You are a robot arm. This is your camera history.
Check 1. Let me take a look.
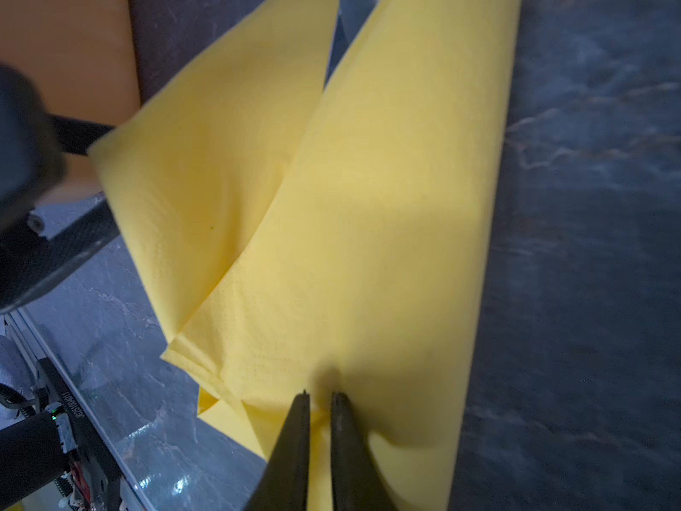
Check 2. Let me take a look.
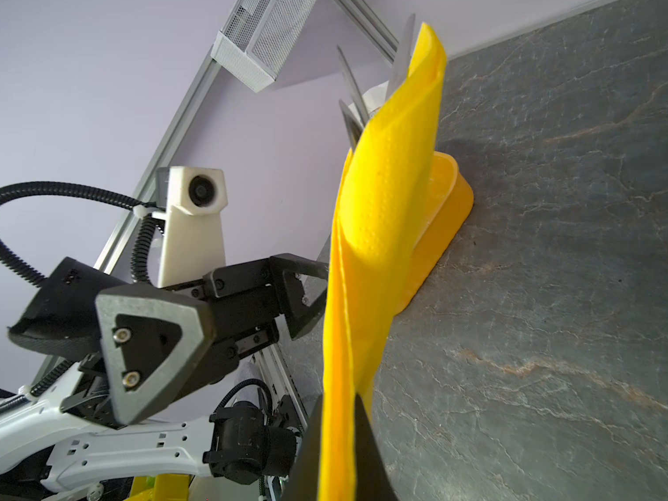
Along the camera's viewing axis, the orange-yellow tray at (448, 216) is fifteen inches out.
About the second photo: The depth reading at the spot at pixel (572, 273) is twelve inches.
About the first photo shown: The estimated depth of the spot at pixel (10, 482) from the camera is nine inches.
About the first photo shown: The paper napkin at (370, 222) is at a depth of three inches.
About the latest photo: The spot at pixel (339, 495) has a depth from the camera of two inches.
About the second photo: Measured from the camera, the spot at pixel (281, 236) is twenty-eight inches away.
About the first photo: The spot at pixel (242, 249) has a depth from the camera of four inches.
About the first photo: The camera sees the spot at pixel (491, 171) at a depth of three inches.
